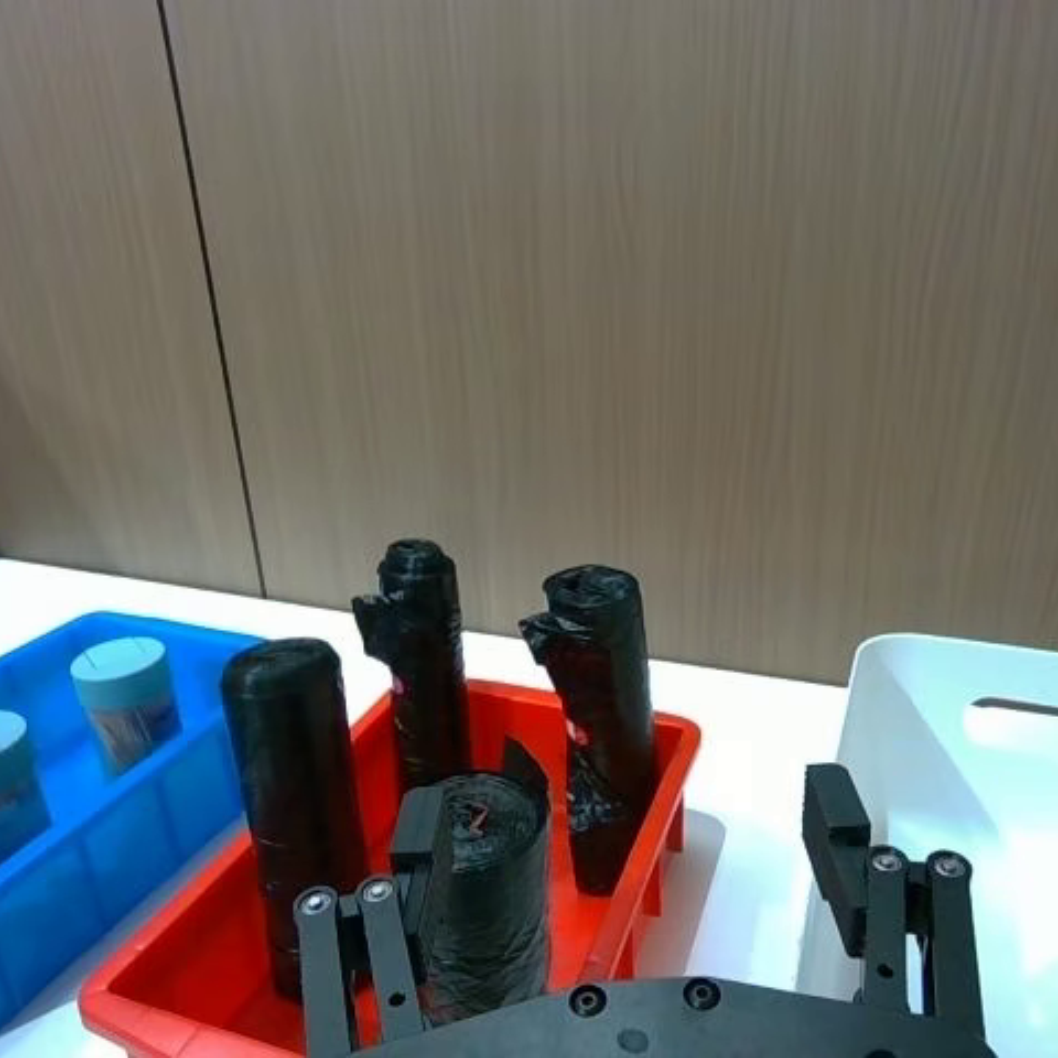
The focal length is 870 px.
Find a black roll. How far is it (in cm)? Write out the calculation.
Position in the image: (285, 699)
Edges: (249, 824), (358, 808)
Span in the image = sqrt((358 - 249)^2 + (824 - 808)^2) = 110 px
Real span ≈ 4.2 cm
Distance = focal length * real span / span in the image = 870 * 4.2 / 110 = 33.2 cm
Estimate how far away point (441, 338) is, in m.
0.626
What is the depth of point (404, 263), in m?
0.615
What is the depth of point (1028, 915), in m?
0.422
